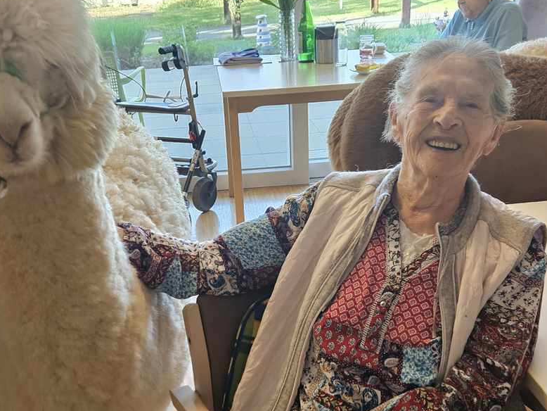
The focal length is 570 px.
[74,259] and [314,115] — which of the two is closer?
[74,259]

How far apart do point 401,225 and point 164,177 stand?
0.73 metres

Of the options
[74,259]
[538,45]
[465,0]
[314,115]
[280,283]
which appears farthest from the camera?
[314,115]

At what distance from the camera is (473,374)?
3.17 ft

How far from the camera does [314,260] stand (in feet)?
3.91

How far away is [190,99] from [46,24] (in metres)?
2.24

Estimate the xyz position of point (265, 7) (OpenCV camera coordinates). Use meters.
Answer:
(-0.05, -1.21, 3.44)

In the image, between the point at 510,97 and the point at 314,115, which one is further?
the point at 314,115

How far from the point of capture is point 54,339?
0.93 metres

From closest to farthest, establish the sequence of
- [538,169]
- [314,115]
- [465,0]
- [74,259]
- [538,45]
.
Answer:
[74,259] < [538,169] < [538,45] < [465,0] < [314,115]

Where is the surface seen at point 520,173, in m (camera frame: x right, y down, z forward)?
(0.73, -0.10, 1.69)

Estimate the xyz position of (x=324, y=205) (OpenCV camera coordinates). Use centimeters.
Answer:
(11, 0, 121)

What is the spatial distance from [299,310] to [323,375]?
13cm

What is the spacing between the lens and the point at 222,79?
9.01ft

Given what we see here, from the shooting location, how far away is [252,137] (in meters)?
3.70

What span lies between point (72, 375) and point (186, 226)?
28.0 inches

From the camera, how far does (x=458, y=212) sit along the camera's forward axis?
44.4 inches

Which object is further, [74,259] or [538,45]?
[538,45]

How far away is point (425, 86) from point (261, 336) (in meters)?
0.62

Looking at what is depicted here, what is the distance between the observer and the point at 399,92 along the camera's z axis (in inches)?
51.9

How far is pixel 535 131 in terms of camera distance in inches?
65.9

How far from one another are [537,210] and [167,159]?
1.04 m

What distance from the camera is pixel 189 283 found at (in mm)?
1169
